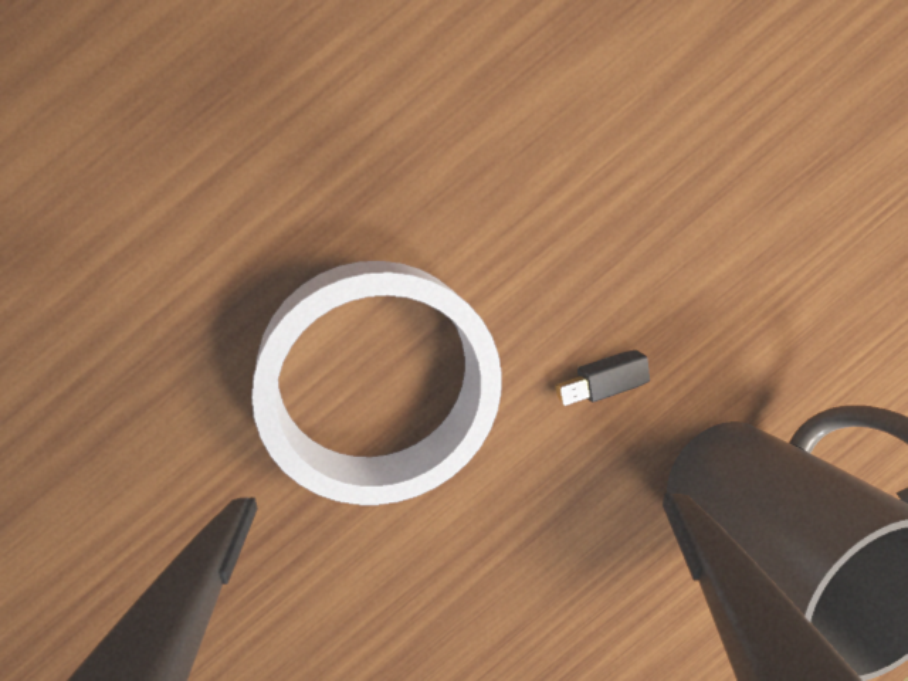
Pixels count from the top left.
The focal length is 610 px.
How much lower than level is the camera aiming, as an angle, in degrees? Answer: 67
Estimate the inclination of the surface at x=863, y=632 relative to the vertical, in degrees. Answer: 2
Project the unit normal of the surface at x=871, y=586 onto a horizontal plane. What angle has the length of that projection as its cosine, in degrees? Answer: 3
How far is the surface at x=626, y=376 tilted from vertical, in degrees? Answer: 90
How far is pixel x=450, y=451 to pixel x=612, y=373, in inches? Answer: 3
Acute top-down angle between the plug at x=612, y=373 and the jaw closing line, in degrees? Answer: 13
